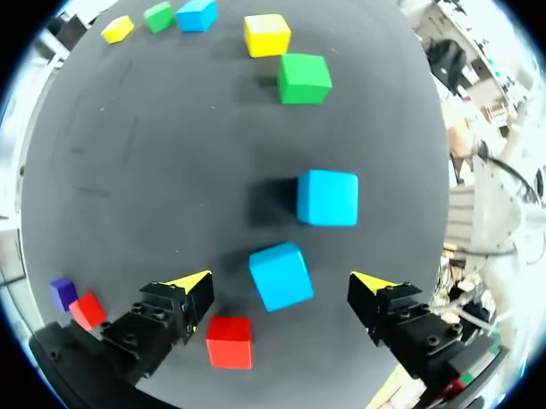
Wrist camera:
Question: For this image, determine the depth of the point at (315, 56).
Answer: 10 centimetres.

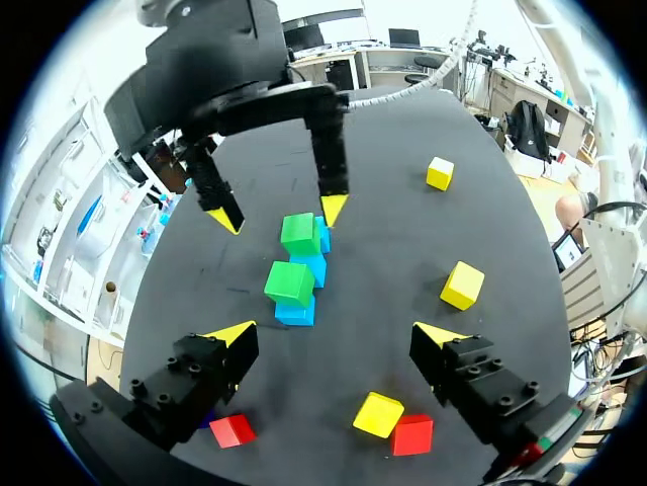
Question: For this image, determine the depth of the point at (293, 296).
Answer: 16 centimetres.

